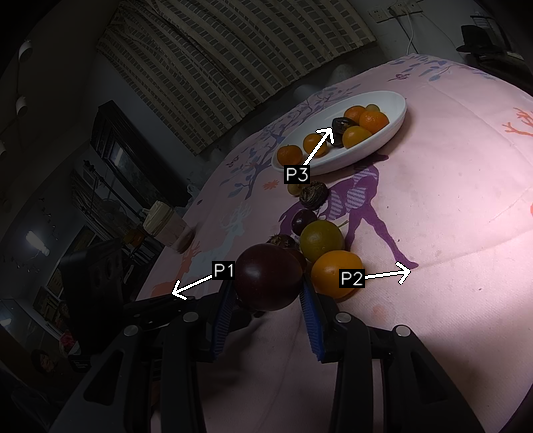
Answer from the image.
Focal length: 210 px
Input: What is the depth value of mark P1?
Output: about 210 mm
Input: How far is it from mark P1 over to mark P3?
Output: about 312 mm
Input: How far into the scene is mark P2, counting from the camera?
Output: about 115 mm
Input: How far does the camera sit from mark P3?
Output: about 280 mm
